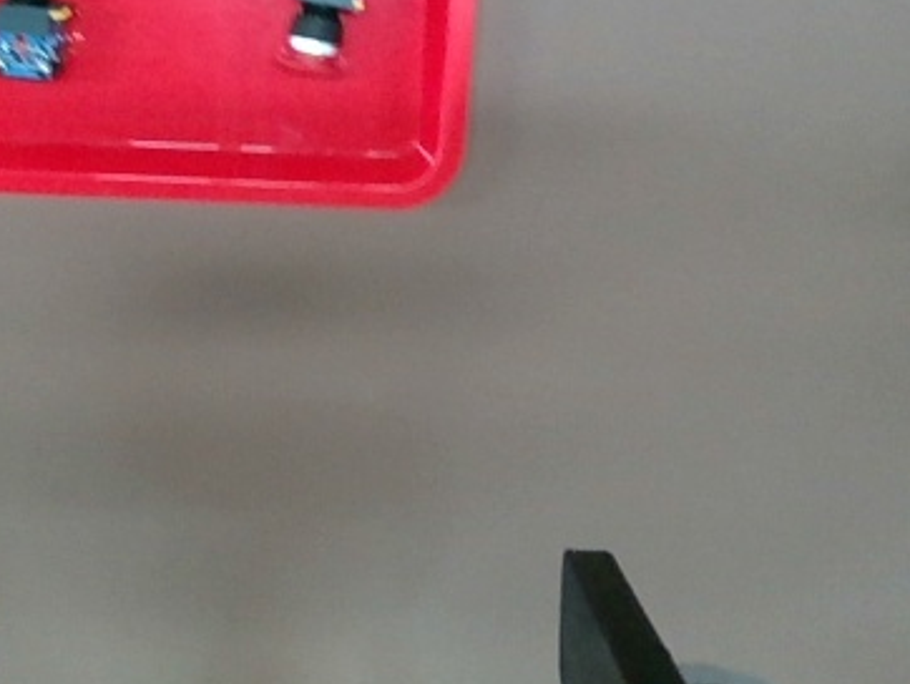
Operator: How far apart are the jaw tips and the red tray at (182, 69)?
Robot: 424 mm
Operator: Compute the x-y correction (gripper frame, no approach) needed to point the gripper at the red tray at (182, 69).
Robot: left by 80 mm, up by 103 mm
